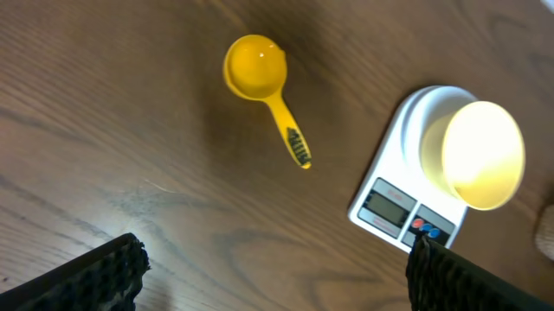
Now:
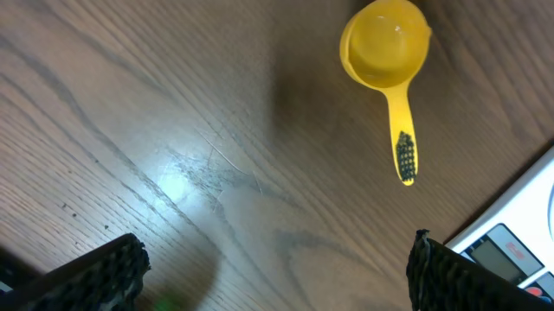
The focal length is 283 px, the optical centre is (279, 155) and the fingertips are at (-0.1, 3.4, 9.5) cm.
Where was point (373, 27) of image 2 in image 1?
[243, 57]
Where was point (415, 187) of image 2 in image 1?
[312, 169]
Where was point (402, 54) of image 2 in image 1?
[270, 72]
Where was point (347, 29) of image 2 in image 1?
[224, 61]
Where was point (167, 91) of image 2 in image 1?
[85, 138]
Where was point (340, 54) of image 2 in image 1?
[225, 81]
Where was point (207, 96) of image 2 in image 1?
[123, 135]
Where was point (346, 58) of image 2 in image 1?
[229, 82]
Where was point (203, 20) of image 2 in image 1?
[106, 75]
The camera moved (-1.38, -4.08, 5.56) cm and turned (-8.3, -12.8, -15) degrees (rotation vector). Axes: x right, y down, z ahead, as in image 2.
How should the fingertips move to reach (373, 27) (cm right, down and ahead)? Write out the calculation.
Match in image 1: (243, 57)
Lens distortion: small
Corrected for the turn = (243, 57) rotated by (8.3, 12.8, 15) degrees = (340, 10)
Shift in x = 340 − 373 = -33 px
Pixels from centre = 340 − 279 = 61 px
Depth = (focal length × move right − pixels from centre × move ahead) / shift = (283 × (-1.38) − 61 × 5.56) / (-33) = (-390.54 − 339.16) / (-33) = -729.7 / (-33) = 22.1 cm
Right of the camera ≈ 7.4 cm
Down from the camera ≈ -10.2 cm
Offset = (right, down, depth) − fingertips = (7.4, -10.2, 22.1) − (-0.1, 3.4, 9.5) = (7.5, -13.6, 12.6) cm
Between the fingers? no
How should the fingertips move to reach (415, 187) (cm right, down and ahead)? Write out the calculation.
Match in image 1: (312, 169)
Lens distortion: small
Corrected for the turn = (312, 169) rotated by (8.3, 12.8, 15) degrees = (379, 145)
Shift in y = 145 − 187 = -42 px
Pixels from centre = 145 − 155 = -10 px
Depth = (focal length × move down − pixels from centre × move ahead) / shift = (283 × (-4.08) − (-10) × 5.56) / (-42) = (-1154.64 − (-55.6)) / (-42) = -1099.04 / (-42) = 26.2 cm
Right of the camera = (x − centre x) × depth / focal length = (415 − 279) × 26.2 / 283 = 12.6 cm
Down from the camera = (y − centre y) × depth / focal length = (187 − 155) × 26.2 / 283 = 3.0 cm
Offset = (right, down, depth) − fingertips = (12.6, 3.0, 26.2) − (-0.1, 3.4, 9.5) = (12.7, -0.4, 16.7) cm
Between the fingers? no
